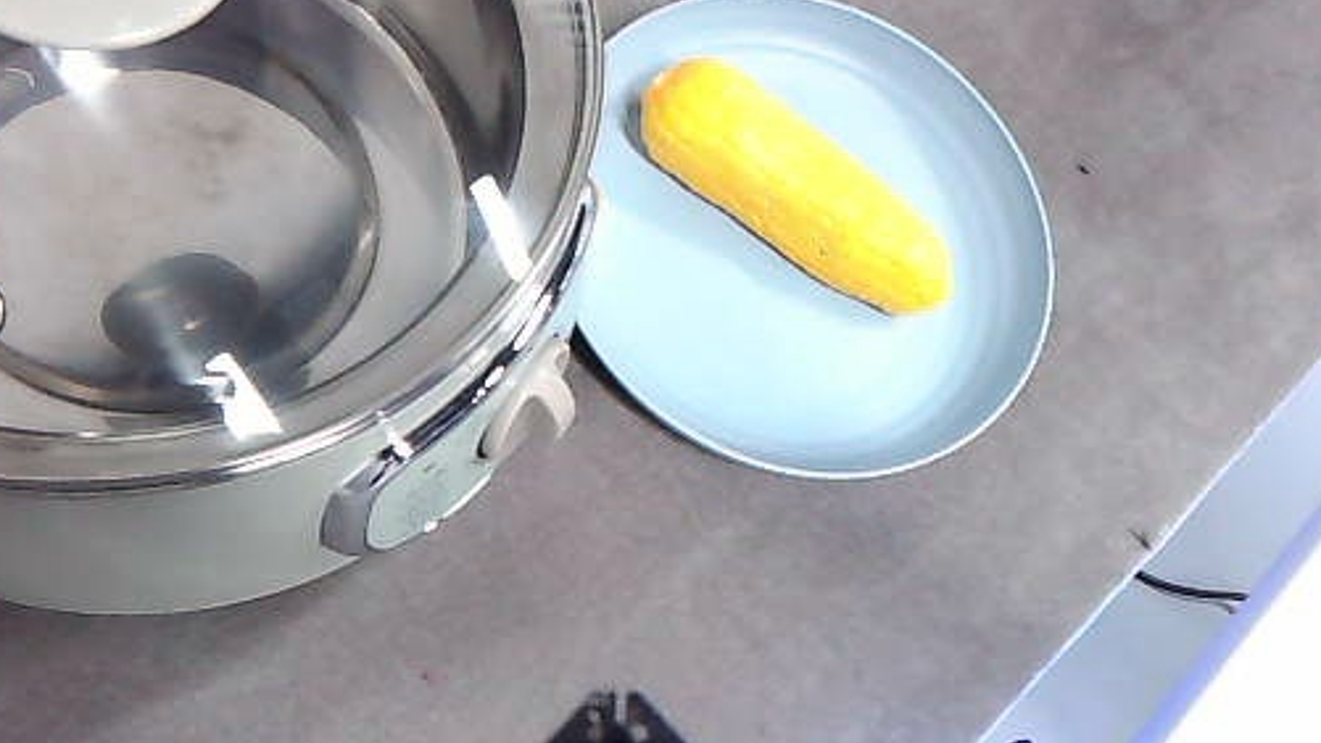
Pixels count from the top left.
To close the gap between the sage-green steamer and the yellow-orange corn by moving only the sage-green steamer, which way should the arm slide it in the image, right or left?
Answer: right
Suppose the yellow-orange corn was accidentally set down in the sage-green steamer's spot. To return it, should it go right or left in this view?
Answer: right
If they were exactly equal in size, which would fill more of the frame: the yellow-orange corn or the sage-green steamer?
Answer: the sage-green steamer
